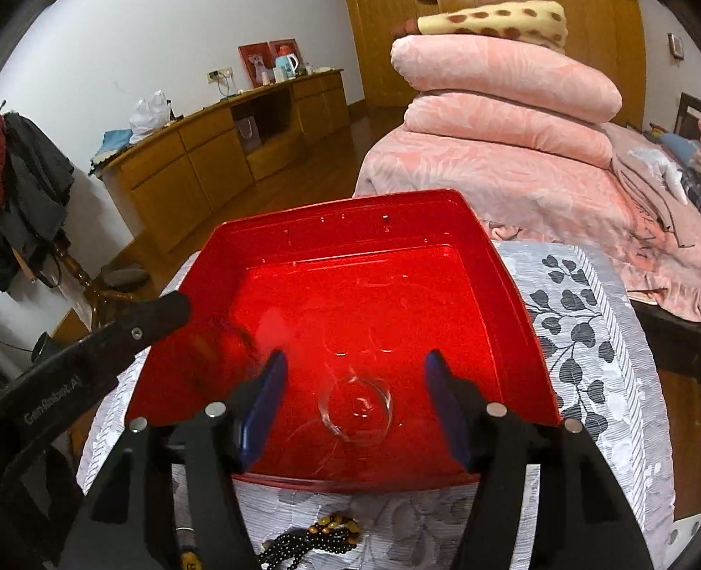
Prompt: Tell me the distance from the camera to the point at (327, 51). [cm] Just the number.
Response: 237.0

Prompt: How far off is the point at (327, 437) from the point at (141, 221) (cm)? Just the number.
Response: 152.5

Prompt: Camera-to-point at (141, 221) range (cm)? Just the number.
Response: 114.8

Prompt: How far is the point at (327, 51) to the point at (260, 388) (cm)? Just the number.
Response: 354.9

Prompt: The point at (323, 293) or the point at (327, 437): which one is nearer the camera?
Response: point at (327, 437)

Prompt: By what amount is the point at (346, 230) deeper than the point at (260, 388) (cm)? Just the number.
Response: 18.9

